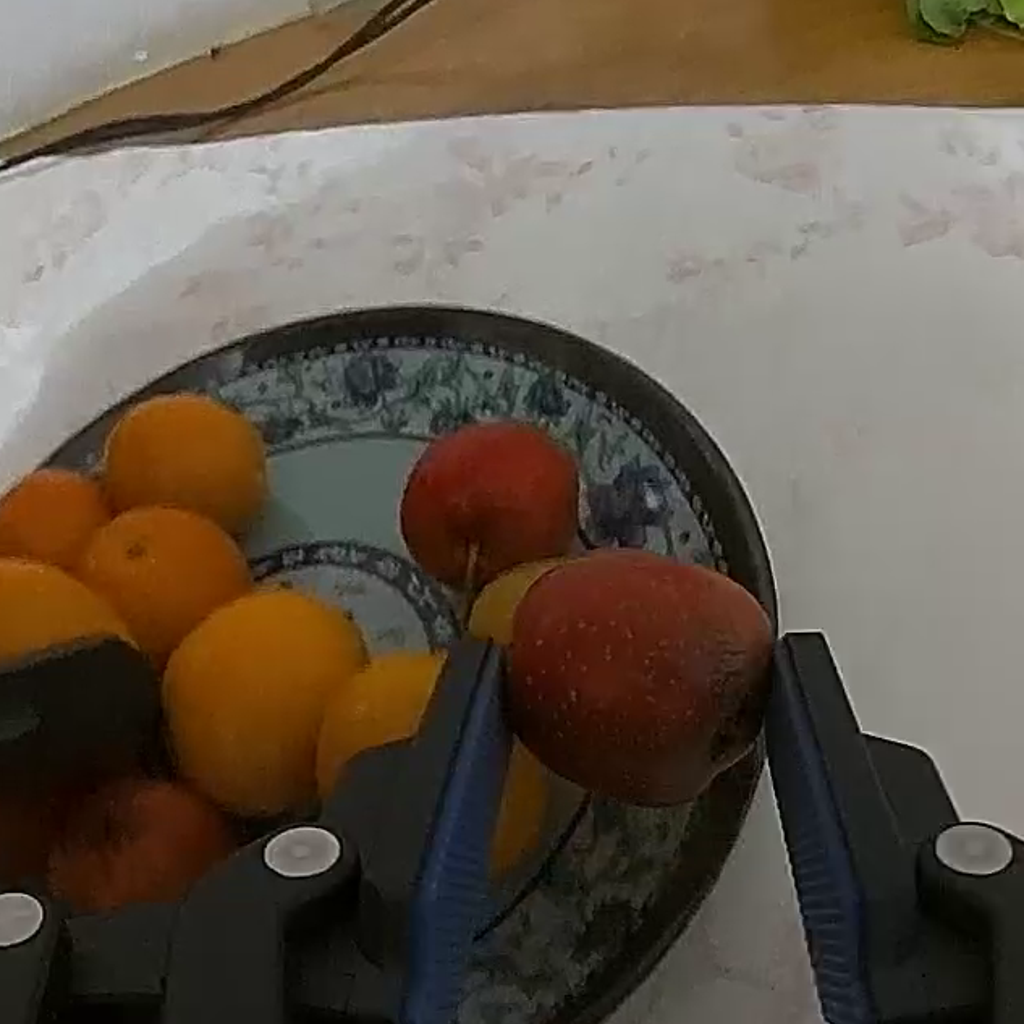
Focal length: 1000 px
Between the red apple at (638, 660) and the plate at (350, 397), the distance is 5.2 in.
The true width of the red apple at (638, 660) is 1.2 in.
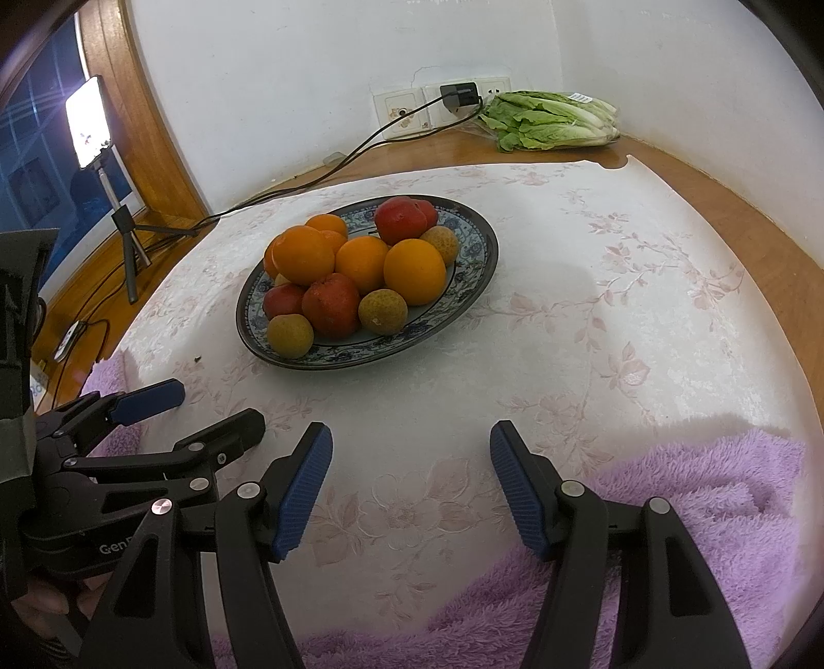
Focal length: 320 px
Between the red apple at (399, 219) and the small yellow fruit at (381, 312), the distance is 2.5 in.
The true width of the small yellow fruit at (381, 312) is 1.0 in.
